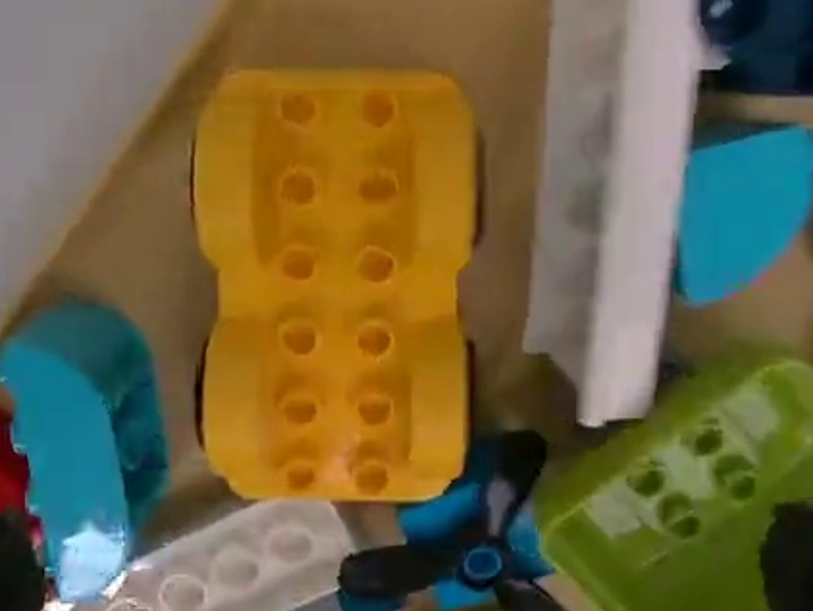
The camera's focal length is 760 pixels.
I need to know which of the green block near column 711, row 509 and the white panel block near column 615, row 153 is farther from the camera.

The green block

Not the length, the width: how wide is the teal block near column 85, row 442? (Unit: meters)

0.032 m

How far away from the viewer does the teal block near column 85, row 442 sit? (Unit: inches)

6.4 in

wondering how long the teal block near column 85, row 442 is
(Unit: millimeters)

63 mm

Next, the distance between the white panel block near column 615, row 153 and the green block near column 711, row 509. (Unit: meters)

0.096 m

